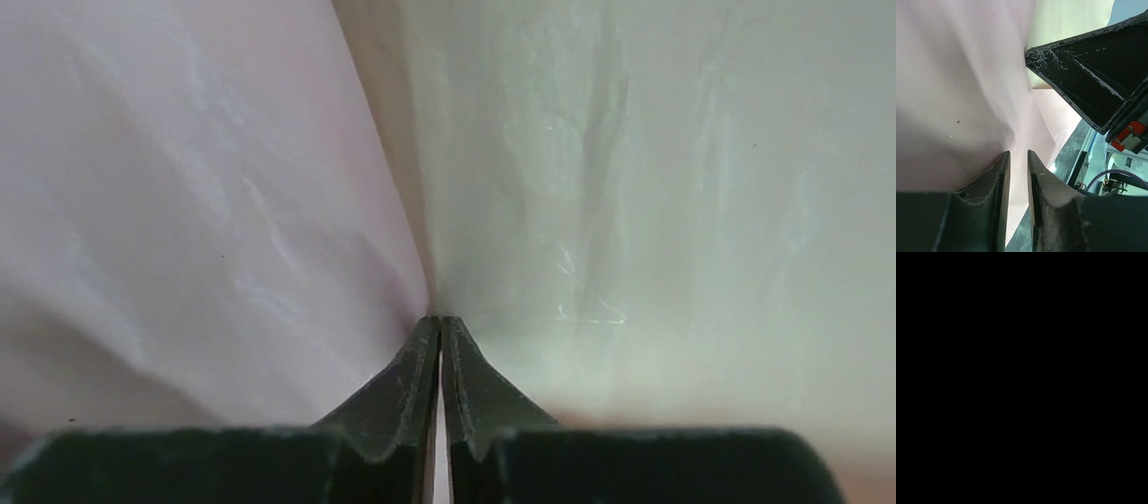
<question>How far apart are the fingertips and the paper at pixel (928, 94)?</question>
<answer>Around 8 cm.</answer>
